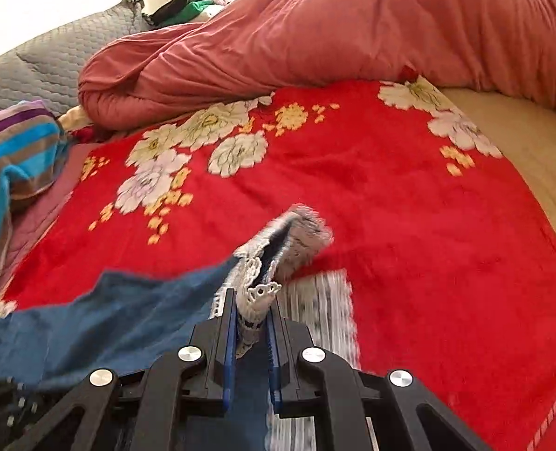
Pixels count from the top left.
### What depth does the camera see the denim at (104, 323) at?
10.3 in

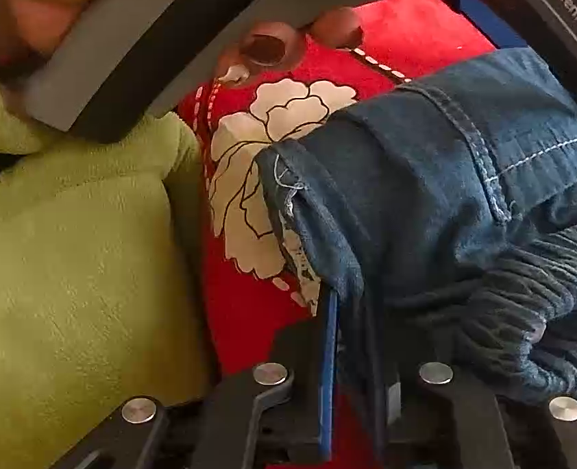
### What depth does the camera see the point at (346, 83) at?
7.5 in

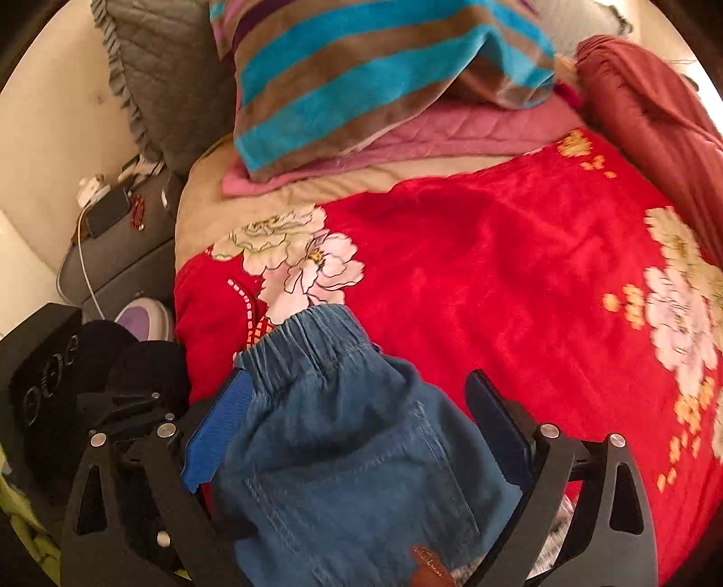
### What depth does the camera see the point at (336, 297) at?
8.3 in

